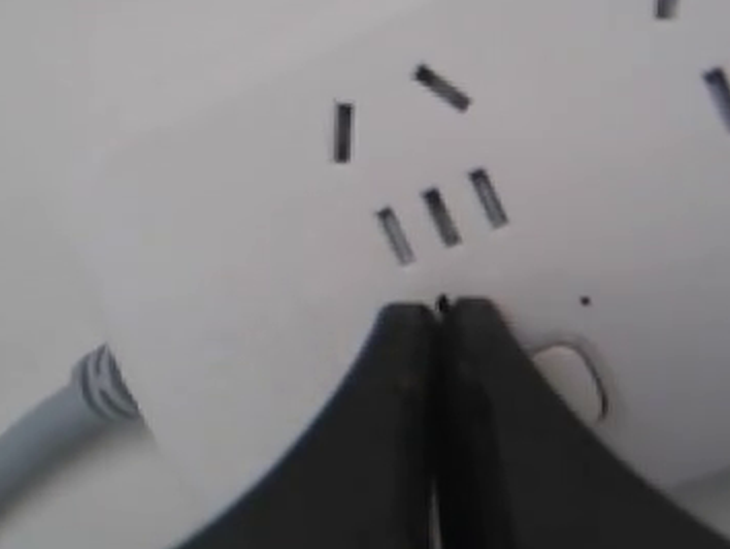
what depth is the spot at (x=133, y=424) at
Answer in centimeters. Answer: 18.1 cm
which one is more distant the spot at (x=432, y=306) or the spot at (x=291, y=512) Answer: the spot at (x=432, y=306)
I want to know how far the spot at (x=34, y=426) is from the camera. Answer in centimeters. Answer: 18.2 cm
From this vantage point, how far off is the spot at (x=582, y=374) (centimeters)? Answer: 12.2 cm
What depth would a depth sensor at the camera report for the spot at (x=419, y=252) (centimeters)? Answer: 12.3 cm
